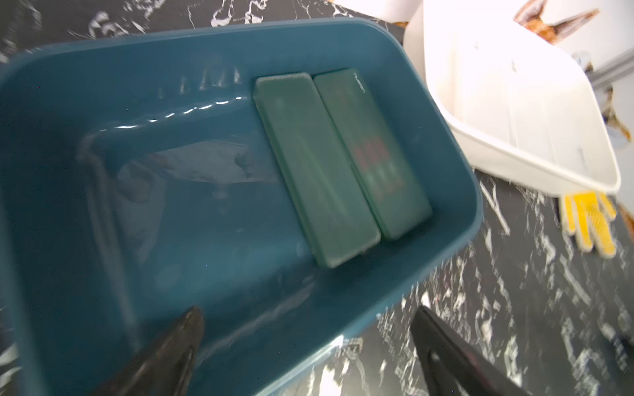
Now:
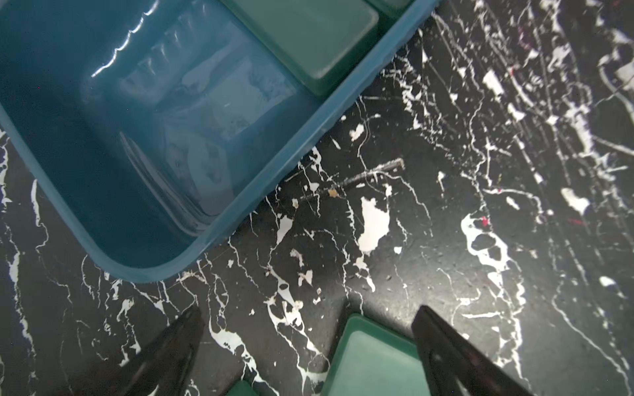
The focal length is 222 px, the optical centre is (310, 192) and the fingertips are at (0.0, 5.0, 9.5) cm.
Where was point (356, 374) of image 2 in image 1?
out of view
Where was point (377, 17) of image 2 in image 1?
[380, 236]
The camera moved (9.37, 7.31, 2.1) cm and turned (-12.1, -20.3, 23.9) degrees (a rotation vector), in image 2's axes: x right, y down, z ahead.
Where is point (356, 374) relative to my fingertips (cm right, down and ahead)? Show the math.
In image 1: out of view, so can't triangulate
Estimated depth ≈ 14.8 cm
Right of the camera ≈ 3.1 cm
Down from the camera ≈ 11.4 cm
Offset = (right, down, depth) − fingertips = (3.1, 11.4, 14.8) − (0.0, 5.0, 9.5) = (3.1, 6.4, 5.3) cm
Between the fingers? no
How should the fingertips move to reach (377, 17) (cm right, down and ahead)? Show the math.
In image 1: (380, 236)
Lens distortion: small, but non-square pixels can throw off triangulation
Estimated depth ≈ 16.2 cm
Right of the camera ≈ 5.0 cm
Down from the camera ≈ -12.0 cm
Offset = (right, down, depth) − fingertips = (5.0, -12.0, 16.2) − (0.0, 5.0, 9.5) = (5.0, -17.0, 6.7) cm
Between the fingers? no
